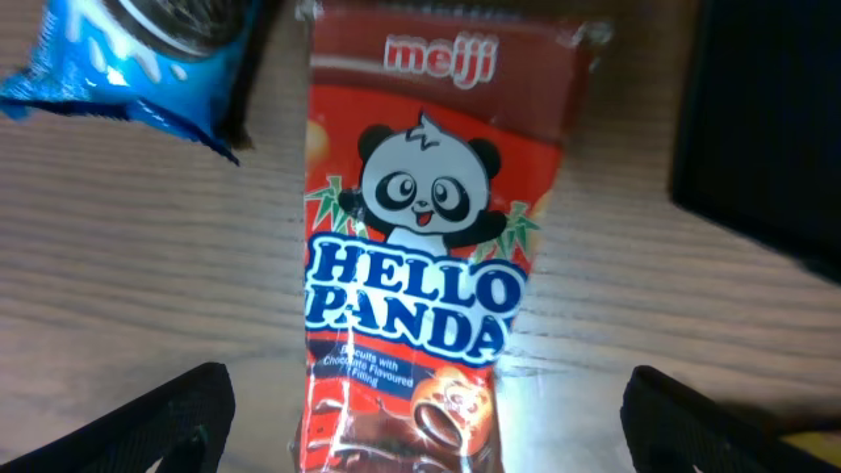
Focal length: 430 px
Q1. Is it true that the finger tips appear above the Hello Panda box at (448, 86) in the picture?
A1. no

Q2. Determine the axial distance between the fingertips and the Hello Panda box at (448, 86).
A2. around 2.4 centimetres

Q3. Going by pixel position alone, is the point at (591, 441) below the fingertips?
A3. yes

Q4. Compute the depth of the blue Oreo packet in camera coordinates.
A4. around 9.8 centimetres

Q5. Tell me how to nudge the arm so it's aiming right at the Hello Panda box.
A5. 0.6 centimetres to the right, 6.1 centimetres up

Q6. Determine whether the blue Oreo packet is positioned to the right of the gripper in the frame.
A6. no

